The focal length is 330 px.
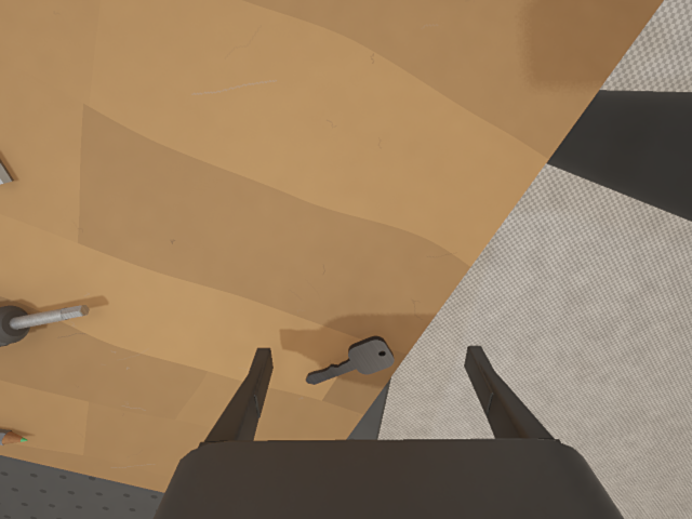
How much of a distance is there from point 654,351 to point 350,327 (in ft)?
4.819

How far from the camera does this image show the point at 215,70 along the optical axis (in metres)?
0.121

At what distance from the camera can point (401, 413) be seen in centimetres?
130.0

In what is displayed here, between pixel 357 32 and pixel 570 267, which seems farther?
pixel 570 267

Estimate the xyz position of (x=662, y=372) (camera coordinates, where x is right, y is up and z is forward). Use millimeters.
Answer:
(1135, -405, 1195)

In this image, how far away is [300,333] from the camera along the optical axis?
0.179m

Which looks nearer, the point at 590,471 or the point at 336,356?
the point at 590,471

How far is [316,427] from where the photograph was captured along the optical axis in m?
0.215

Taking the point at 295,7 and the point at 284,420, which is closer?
the point at 295,7

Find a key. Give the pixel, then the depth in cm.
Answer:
(358, 359), 18.3 cm

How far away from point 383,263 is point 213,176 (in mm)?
84

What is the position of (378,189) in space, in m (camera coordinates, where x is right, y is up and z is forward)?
(0.014, 0.030, 0.142)

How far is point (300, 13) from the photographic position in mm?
113

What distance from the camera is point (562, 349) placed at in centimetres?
114.6

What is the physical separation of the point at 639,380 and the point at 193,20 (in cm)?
165.4

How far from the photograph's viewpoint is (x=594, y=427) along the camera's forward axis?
4.388 ft

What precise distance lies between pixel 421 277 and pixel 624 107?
0.946ft

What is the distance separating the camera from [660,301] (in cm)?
105.1
